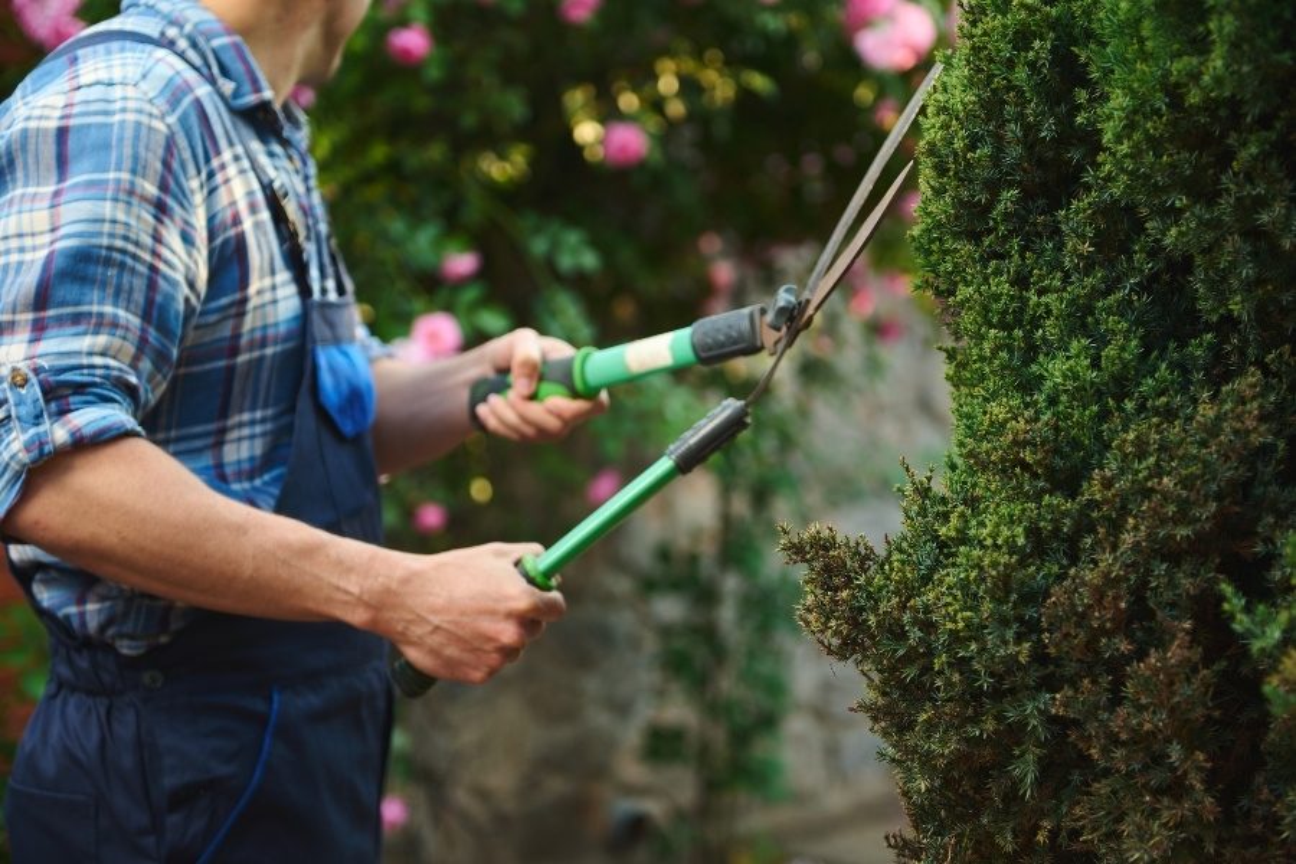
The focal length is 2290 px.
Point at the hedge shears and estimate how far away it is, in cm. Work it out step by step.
Pixel: (691, 353)
Opposite edges: (393, 677), (938, 72)
Apparent size = √((938 − 393)² + (677 − 72)²) = 814 px
Physical size ≈ 51.7 cm
Depth = focal length × physical size / apparent size = 2290 × 51.7 / 814 = 145.4 cm
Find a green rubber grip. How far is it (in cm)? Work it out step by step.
Pixel: (425, 681)
Opposite edges: (393, 686), (540, 570)
Apparent size = √((540 − 393)² + (686 − 570)²) = 187 px
Physical size ≈ 12.3 cm
Depth = focal length × physical size / apparent size = 2290 × 12.3 / 187 = 150.6 cm
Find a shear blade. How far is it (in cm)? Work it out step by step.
Pixel: (848, 216)
Opposite edges: (776, 352), (941, 64)
Apparent size = √((941 − 776)² + (352 − 64)²) = 332 px
Physical size ≈ 20.8 cm
Depth = focal length × physical size / apparent size = 2290 × 20.8 / 332 = 143.5 cm
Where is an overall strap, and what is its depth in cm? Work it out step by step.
Pixel: (245, 141)
Opposite edges: (101, 32), (311, 294)
Apparent size = √((311 − 101)² + (294 − 32)²) = 336 px
Physical size ≈ 22.6 cm
Depth = focal length × physical size / apparent size = 2290 × 22.6 / 336 = 154.0 cm
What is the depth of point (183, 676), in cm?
151.9
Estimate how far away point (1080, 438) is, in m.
1.267
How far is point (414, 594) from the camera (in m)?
1.449
